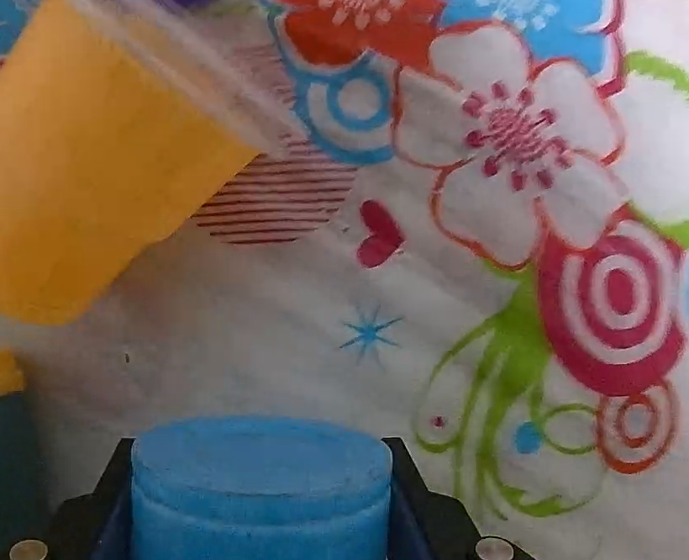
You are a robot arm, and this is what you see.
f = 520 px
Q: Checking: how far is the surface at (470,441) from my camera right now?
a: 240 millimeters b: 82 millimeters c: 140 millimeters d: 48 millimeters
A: c: 140 millimeters
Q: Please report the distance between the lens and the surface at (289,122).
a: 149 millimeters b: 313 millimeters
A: a: 149 millimeters
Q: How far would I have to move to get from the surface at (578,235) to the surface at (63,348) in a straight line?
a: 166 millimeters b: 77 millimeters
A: a: 166 millimeters
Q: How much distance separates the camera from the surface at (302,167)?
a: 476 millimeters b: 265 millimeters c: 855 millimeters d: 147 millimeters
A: d: 147 millimeters
